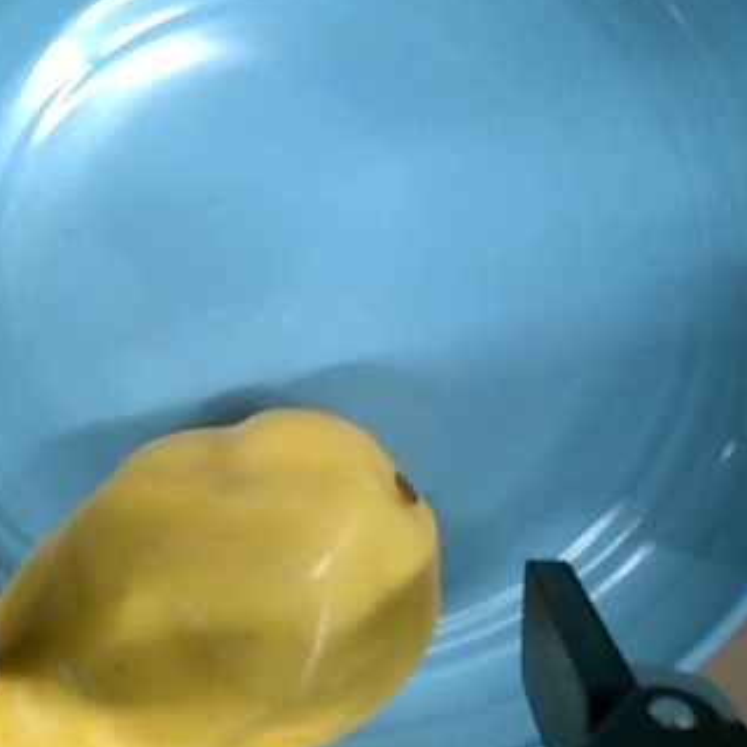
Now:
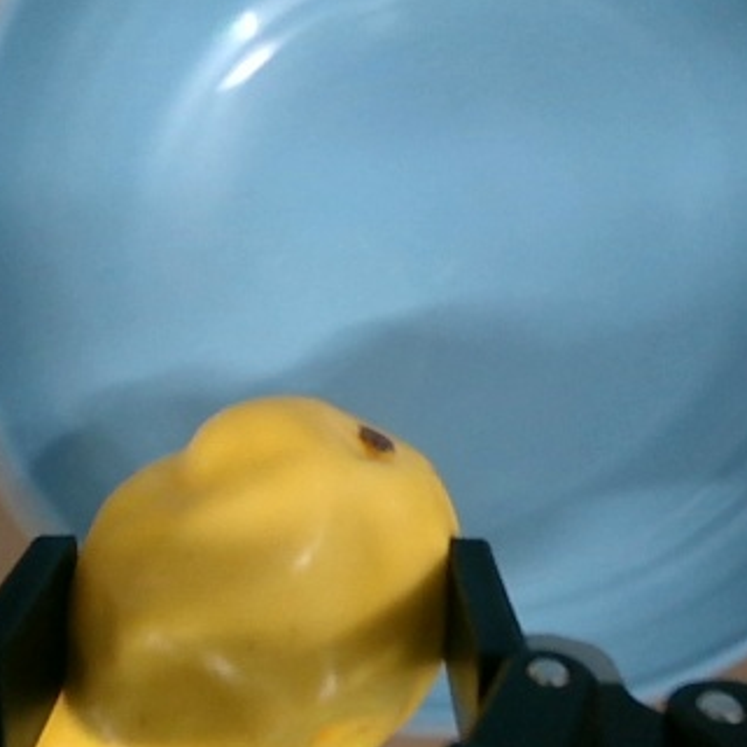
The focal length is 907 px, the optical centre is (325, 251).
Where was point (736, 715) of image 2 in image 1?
on the gripper
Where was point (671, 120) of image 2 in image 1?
[526, 162]
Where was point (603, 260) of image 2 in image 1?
[457, 308]
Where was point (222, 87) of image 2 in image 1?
[45, 115]
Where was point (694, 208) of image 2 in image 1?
[552, 256]
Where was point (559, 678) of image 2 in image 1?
on the gripper
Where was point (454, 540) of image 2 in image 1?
on the gripper
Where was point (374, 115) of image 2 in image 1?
[212, 150]
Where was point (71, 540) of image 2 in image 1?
on the gripper
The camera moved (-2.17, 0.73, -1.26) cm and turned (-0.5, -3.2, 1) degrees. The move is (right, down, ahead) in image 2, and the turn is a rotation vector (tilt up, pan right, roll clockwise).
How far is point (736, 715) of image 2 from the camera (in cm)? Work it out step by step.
In image 1: it moves with the camera, so can't triangulate
Estimated depth ≈ 10.1 cm
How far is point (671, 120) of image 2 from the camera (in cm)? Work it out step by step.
In image 1: (526, 162)
Lens distortion: small
Corrected for the turn = (526, 162) rotated by (0.5, 3.2, -1) degrees = (578, 149)
Shift in x = 578 - 671 = -93 px
Pixels from centre = 578 - 325 = 253 px
Depth = (focal length × move right - pixels from centre × move ahead) / shift = (907 × (-2.17) - 253 × (-1.26)) / (-93) = (-1968.19 - (-318.78)) / (-93) = -1649.41 / (-93) = 17.7 cm
